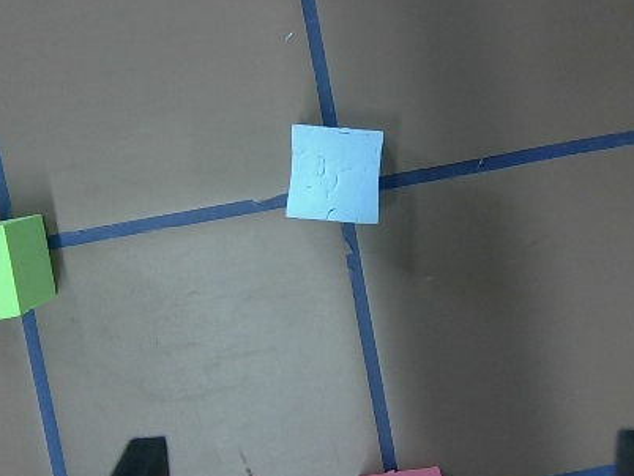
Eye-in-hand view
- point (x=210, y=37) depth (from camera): 51.2 centimeters
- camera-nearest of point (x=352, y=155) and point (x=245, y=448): Point (x=352, y=155)
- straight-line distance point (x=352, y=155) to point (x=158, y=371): 21.9 centimeters
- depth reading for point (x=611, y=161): 51.5 centimeters
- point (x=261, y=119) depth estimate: 51.9 centimeters
